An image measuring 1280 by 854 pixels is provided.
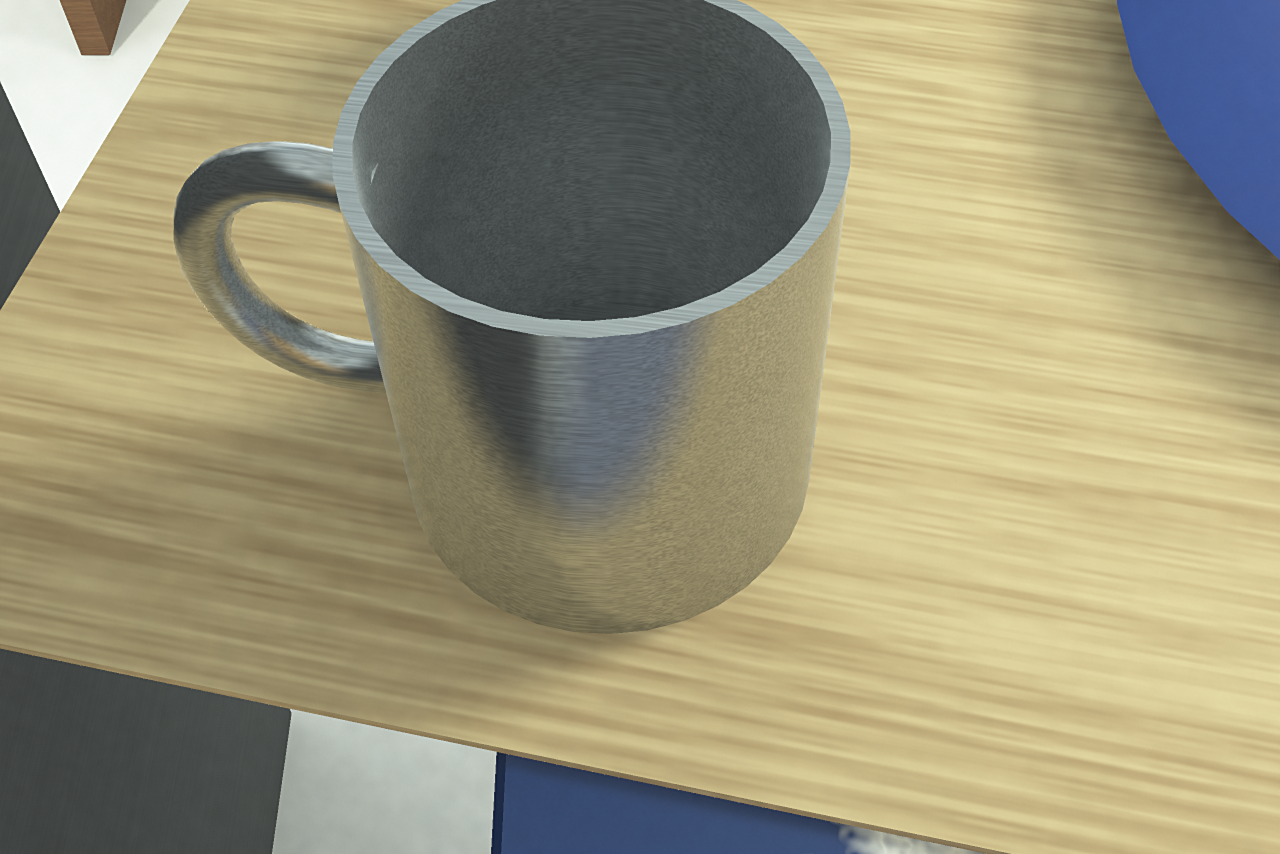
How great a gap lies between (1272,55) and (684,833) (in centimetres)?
22.9

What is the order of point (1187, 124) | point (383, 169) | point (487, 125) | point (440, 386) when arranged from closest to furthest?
point (440, 386)
point (383, 169)
point (487, 125)
point (1187, 124)

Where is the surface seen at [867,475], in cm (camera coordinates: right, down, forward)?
(4.5, 1.0, 30.1)

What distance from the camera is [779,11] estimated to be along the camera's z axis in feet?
1.26

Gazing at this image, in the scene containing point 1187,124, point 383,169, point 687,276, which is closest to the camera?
point 383,169

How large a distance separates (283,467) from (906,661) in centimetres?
12.7

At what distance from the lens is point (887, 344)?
32.1cm

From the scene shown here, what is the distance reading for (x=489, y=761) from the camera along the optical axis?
4.026 feet

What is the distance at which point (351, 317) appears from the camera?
32.7 centimetres

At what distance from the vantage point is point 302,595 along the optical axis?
0.944ft

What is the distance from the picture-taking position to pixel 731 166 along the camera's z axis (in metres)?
0.28

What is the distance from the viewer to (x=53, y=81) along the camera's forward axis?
5.602 feet

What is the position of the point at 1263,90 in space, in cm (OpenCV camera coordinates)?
(14.1, -7.6, 34.7)

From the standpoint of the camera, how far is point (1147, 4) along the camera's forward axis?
0.36 metres

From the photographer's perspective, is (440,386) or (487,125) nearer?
(440,386)

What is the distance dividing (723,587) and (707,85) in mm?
90

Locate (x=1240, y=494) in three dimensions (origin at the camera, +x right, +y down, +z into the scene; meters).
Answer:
(0.116, 0.013, 0.297)

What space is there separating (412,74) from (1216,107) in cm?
18.8

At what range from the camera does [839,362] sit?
318mm

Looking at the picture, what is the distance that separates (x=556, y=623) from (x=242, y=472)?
2.86 inches

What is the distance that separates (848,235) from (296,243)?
12.2cm

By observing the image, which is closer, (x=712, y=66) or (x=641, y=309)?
(x=712, y=66)
